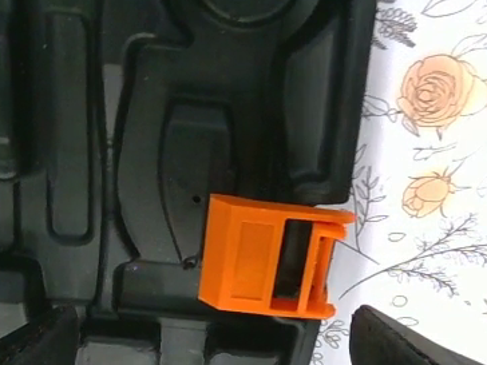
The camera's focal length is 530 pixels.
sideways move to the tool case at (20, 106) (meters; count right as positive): -0.061
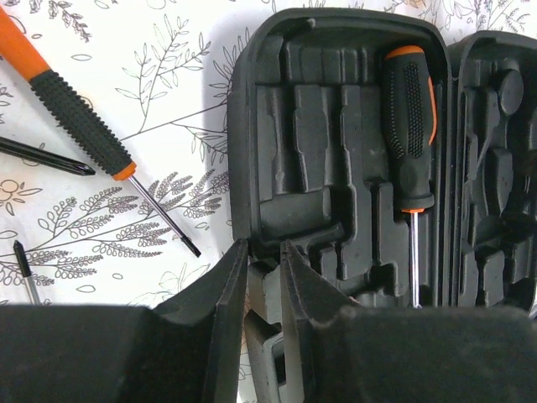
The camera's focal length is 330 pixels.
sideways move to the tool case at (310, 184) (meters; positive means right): 0.024
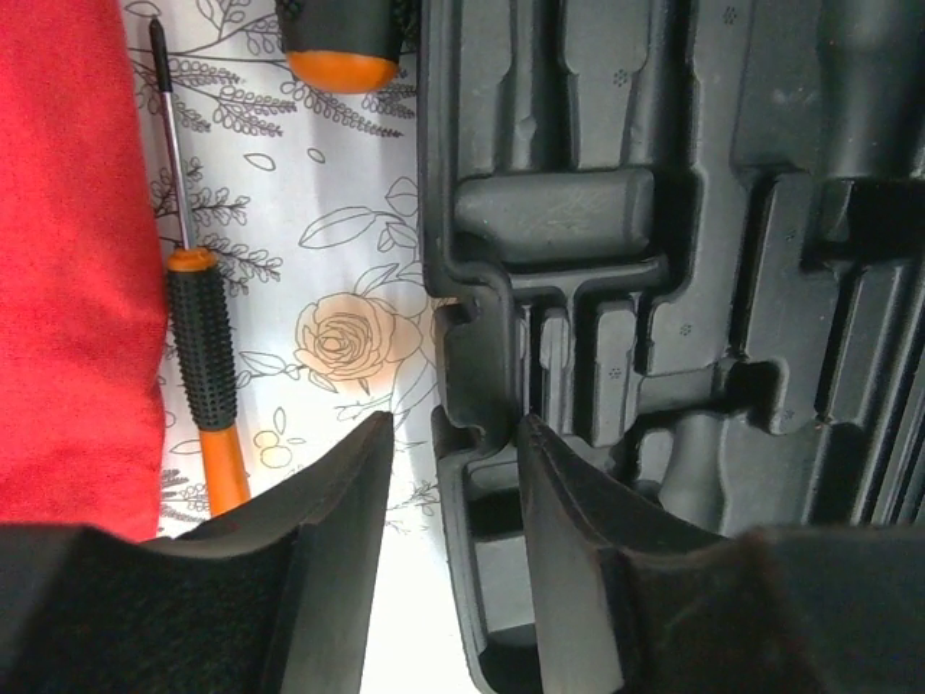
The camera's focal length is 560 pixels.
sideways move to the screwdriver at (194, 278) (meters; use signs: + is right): -0.059
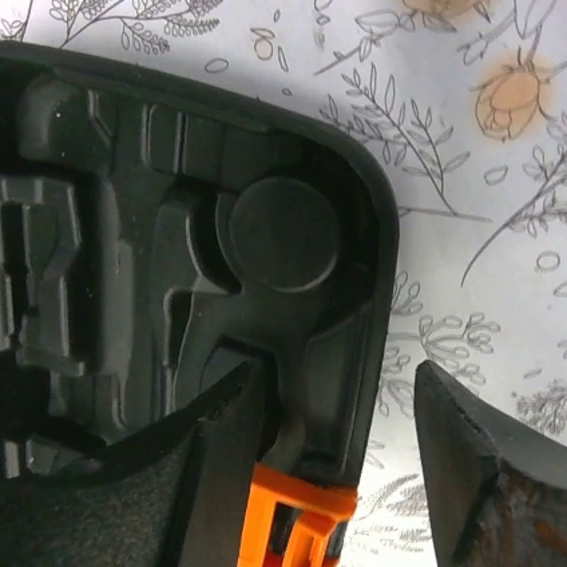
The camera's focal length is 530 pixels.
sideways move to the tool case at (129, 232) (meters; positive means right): -0.070
